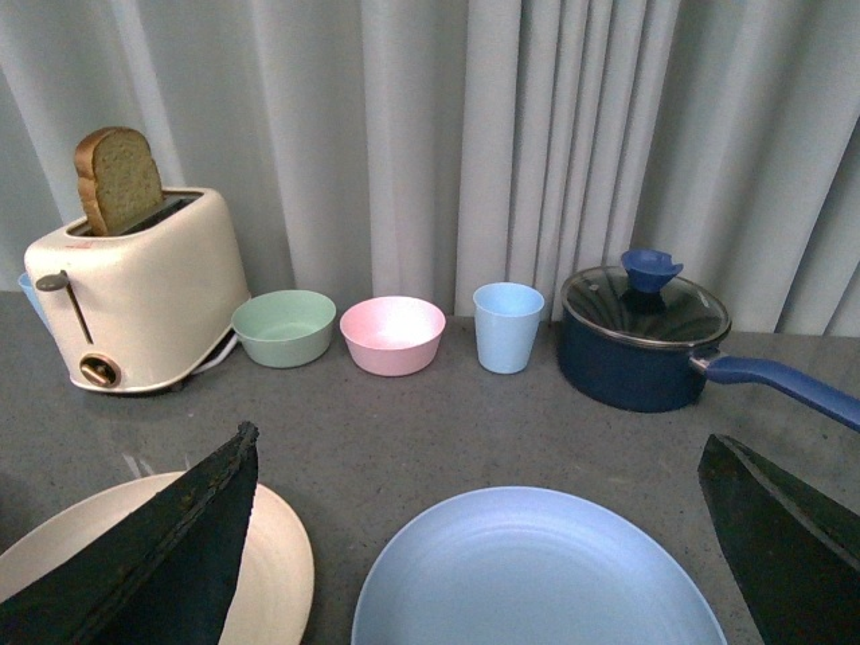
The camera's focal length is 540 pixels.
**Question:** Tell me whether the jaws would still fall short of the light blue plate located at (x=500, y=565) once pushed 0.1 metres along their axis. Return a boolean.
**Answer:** True

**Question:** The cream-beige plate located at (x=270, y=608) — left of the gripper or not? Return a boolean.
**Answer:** True

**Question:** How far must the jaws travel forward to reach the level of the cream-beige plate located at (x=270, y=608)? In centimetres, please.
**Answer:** ~12.9 centimetres

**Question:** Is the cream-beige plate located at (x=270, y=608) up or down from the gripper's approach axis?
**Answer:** Down

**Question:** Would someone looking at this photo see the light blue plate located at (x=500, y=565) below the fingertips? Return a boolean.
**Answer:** True

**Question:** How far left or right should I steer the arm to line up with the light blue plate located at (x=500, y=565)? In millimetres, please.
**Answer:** Right: 41 millimetres

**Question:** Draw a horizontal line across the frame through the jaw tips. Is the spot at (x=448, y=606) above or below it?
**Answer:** Below

